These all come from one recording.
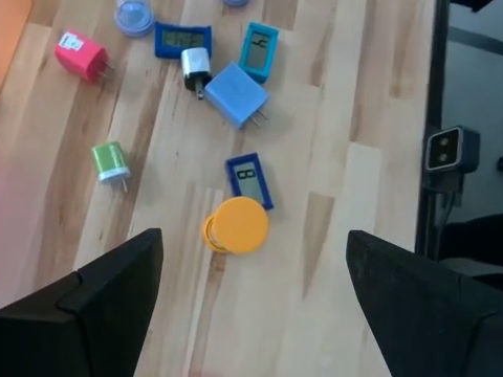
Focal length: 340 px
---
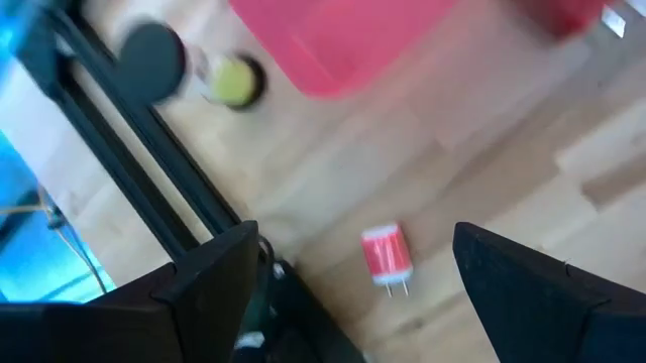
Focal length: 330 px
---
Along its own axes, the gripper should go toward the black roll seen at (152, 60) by 106 mm left and 58 mm up.
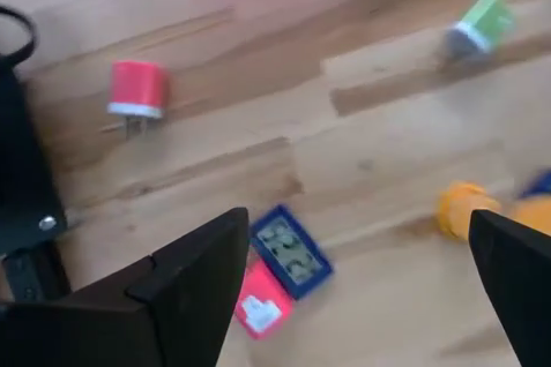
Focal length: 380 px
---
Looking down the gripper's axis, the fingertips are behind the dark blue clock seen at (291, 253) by 130 mm.
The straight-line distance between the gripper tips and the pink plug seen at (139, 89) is 194 mm.
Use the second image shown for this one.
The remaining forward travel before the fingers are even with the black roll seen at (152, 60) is 94 mm.
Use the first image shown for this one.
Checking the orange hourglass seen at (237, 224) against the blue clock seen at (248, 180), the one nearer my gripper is the orange hourglass.
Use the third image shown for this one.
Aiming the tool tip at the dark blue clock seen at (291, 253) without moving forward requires 32 mm left and 95 mm down.
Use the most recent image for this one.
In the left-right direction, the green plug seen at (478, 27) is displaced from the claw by 93 mm right.
